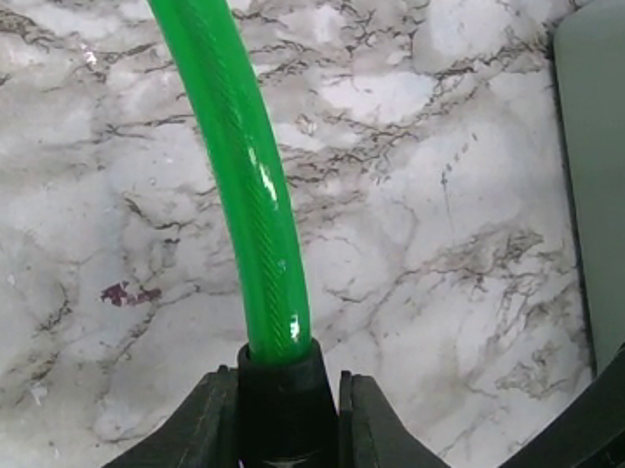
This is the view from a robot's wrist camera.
[INFO] larger camera distance the point at [279, 73] or the point at [213, 432]: point at [279, 73]
[INFO] 3D dist the point at [100, 23] to the point at [68, 329] (metres): 0.11
[INFO] straight-line distance the point at [376, 430] to the point at [213, 432] (metres): 0.03
[INFO] distance from camera to the point at [100, 23] (metres): 0.25
[INFO] straight-line distance the point at [279, 73] to the point at [100, 300] (metres): 0.12
[INFO] depth at the point at [376, 430] (metres): 0.11
